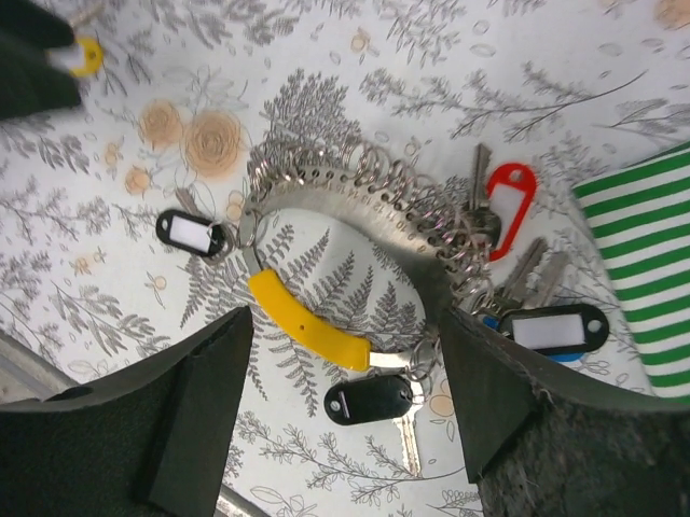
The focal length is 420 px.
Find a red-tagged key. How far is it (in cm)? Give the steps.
Pixel: (511, 185)
Endpoints: (512, 163), (512, 245)
Size in pixels = 245 − 163 = 82 px
Physical size ≈ 3.9 cm
Distance from the camera = focal length × physical size ÷ size in pixels = 420 × 3.9 ÷ 82 = 20.0 cm
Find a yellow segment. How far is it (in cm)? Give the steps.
Pixel: (348, 350)
Endpoints: (249, 279), (368, 368)
Size in pixels = √((368 − 249)² + (368 − 279)²) = 149 px
Physical size ≈ 8.2 cm
Distance from the camera = focal length × physical size ÷ size in pixels = 420 × 8.2 ÷ 149 = 23.1 cm
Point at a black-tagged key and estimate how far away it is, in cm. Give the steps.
Pixel: (374, 399)
Endpoints: (364, 379), (372, 421)
Size in pixels = √((372 − 364)² + (421 − 379)²) = 43 px
Physical size ≈ 2.2 cm
Distance from the camera = focal length × physical size ÷ size in pixels = 420 × 2.2 ÷ 43 = 21.5 cm
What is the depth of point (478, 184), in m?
0.204
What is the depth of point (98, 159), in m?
0.271
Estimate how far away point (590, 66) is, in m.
0.191
